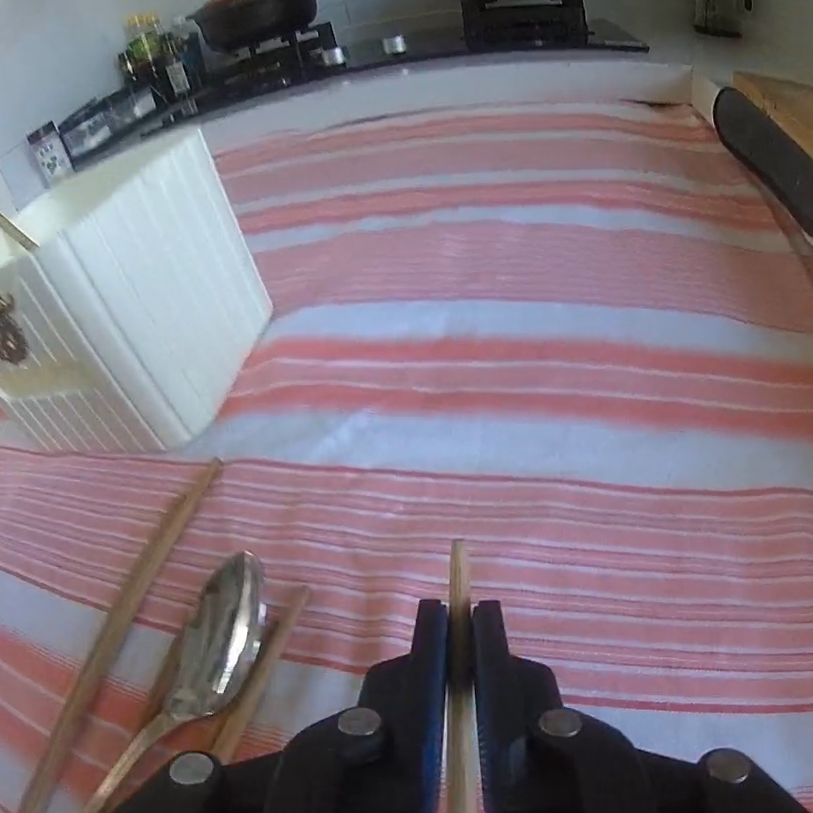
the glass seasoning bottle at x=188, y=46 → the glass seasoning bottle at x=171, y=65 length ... 0.06 m
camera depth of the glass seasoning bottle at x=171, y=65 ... 0.79 m
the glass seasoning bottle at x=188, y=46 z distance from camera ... 0.80 m
